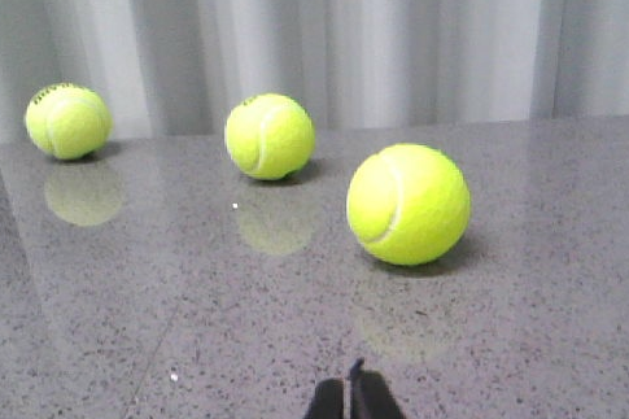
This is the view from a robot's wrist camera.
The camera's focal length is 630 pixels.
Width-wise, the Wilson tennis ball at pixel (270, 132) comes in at 2.5 inches.
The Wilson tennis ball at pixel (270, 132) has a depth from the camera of 17.8 inches.
